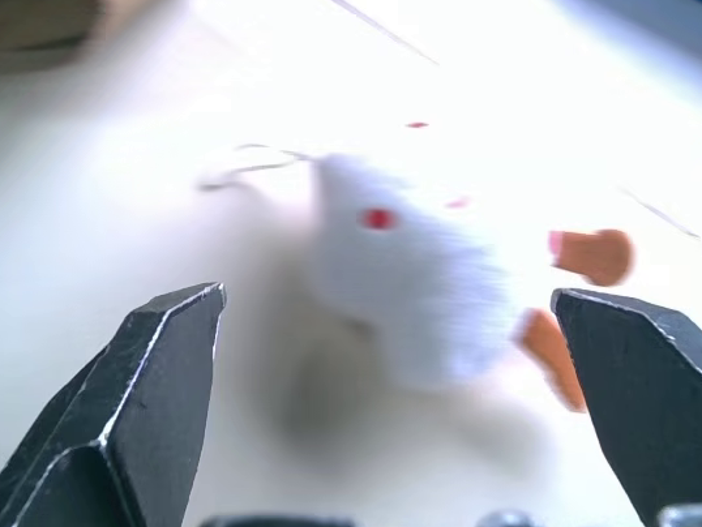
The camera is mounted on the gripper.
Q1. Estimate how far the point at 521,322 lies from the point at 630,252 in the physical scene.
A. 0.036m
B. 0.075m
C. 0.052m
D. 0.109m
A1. C. 0.052m

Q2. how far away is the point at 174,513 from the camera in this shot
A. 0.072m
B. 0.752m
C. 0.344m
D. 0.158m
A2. A. 0.072m

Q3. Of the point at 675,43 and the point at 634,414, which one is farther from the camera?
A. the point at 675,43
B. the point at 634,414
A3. A. the point at 675,43

